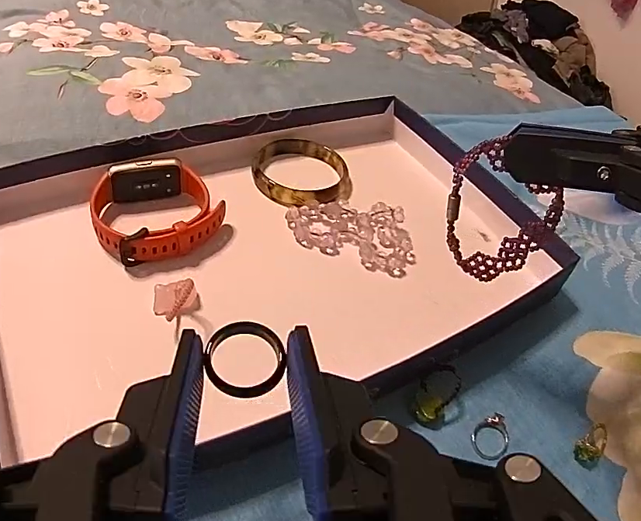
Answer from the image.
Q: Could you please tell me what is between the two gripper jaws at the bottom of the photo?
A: A plain black ring is held between the jaws.
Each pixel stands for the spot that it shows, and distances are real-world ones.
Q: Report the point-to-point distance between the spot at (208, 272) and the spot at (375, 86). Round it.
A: 47 cm.
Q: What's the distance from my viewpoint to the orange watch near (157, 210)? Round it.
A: 26 cm.
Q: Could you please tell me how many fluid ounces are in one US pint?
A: 16 US fluid ounces
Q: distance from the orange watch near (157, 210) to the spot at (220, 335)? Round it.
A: 15 cm.
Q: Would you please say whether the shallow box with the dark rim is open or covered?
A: Open
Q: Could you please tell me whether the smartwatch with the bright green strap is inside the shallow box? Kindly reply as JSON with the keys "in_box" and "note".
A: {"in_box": true, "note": "The smartwatch is in the box, but its strap is orange-red, not green."}
